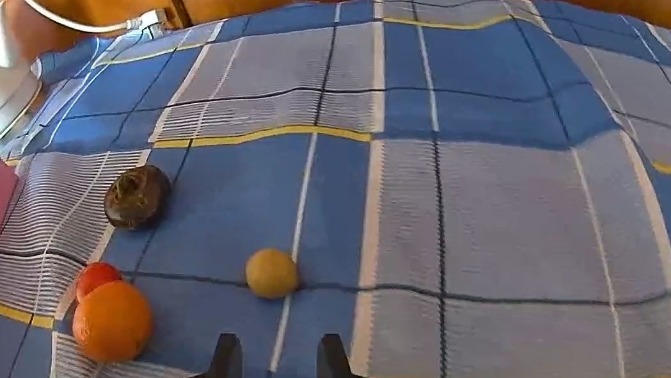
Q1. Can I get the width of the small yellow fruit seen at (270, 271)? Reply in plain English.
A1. The true width of the small yellow fruit seen at (270, 271) is 2.5 cm.

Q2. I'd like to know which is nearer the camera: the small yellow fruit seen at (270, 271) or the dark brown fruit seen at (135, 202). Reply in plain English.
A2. For the small yellow fruit seen at (270, 271) versus the dark brown fruit seen at (135, 202), closer to the camera is the small yellow fruit.

